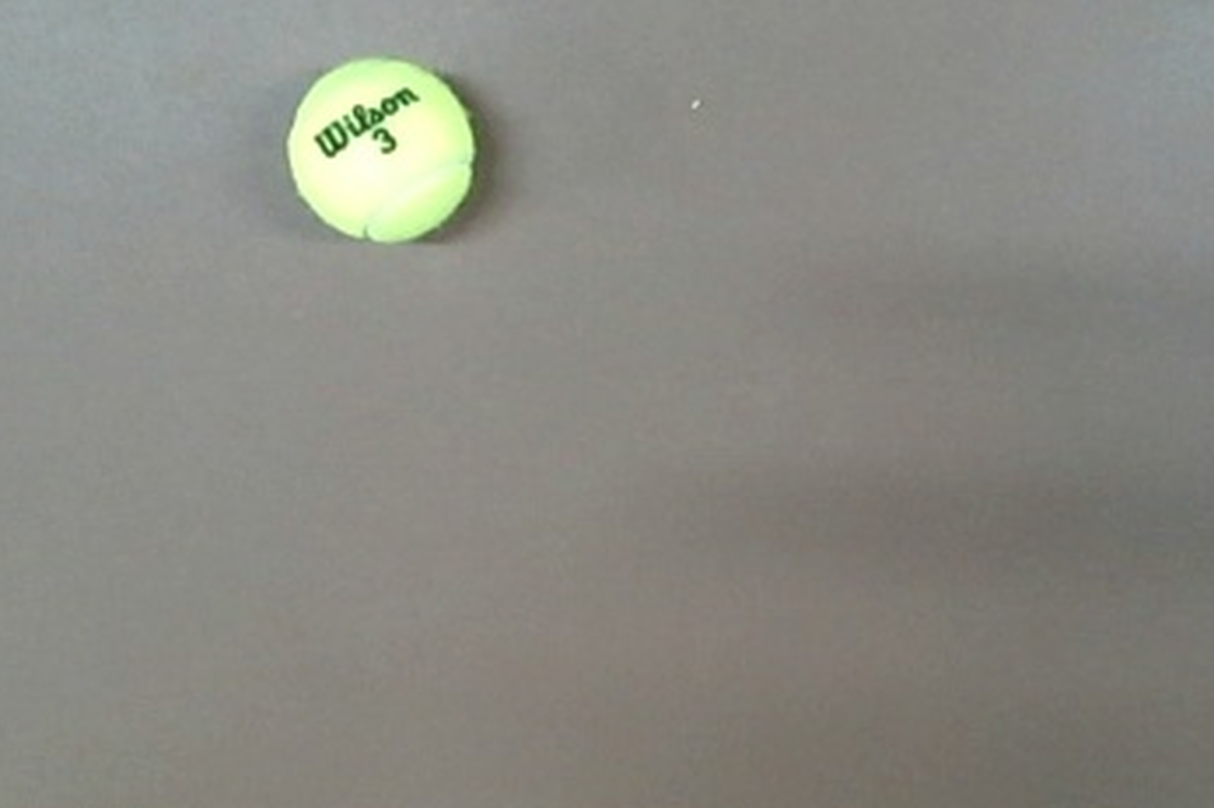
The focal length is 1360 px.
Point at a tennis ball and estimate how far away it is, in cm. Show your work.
Pixel: (379, 131)
Edges: (288, 150), (474, 150)
Size in the image = 474 - 288 = 186 px
Real size ≈ 6.8 cm
Distance = focal length × real size / size in the image = 1360 × 6.8 / 186 = 49.7 cm
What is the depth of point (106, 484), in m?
0.573
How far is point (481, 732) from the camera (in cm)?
59.6
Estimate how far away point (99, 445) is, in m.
0.570
